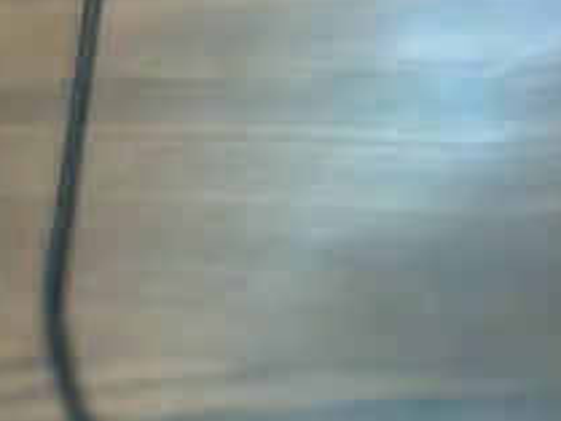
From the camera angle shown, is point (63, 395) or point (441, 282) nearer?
point (441, 282)

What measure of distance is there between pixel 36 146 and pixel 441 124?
0.130m

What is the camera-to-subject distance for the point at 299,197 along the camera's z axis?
269 millimetres

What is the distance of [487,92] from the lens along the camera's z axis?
255 millimetres

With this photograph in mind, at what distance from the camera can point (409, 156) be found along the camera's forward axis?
261 mm

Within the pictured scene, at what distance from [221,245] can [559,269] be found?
97 millimetres

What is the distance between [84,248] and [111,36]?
7.0 centimetres

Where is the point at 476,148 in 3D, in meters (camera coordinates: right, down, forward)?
(0.053, -0.017, 0.257)

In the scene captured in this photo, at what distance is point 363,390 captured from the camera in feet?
0.884

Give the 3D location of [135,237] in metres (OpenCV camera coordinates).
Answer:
(-0.048, 0.009, 0.282)

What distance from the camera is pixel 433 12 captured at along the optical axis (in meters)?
0.256

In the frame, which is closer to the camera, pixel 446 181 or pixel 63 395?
pixel 446 181

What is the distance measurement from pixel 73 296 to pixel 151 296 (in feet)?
0.094

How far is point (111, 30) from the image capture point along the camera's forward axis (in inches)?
10.96

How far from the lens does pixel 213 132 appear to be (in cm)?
27.3

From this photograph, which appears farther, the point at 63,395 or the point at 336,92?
the point at 63,395

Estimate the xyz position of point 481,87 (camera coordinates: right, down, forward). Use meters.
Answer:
(0.054, -0.033, 0.255)

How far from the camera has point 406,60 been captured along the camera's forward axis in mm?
259

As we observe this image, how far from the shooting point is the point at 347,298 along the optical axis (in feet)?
0.880

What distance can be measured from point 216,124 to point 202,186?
0.020 m

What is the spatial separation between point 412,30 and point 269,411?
122 mm
